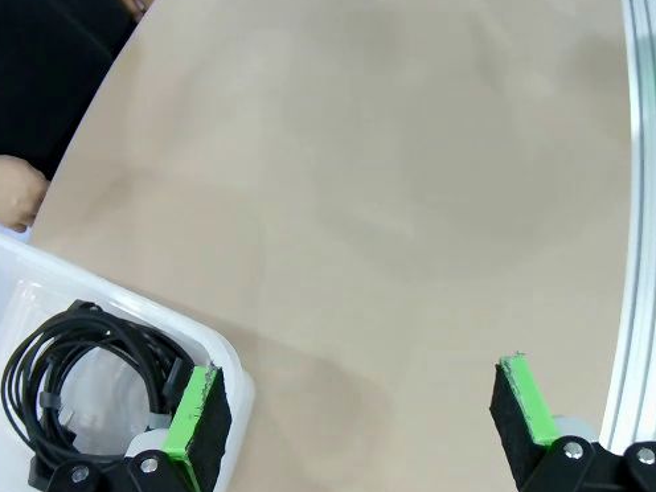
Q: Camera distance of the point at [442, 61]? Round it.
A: ~0.46 metres
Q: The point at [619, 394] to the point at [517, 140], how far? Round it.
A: ~0.31 metres
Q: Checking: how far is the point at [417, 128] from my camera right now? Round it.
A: ~0.43 metres
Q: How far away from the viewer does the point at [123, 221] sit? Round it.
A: ~0.45 metres
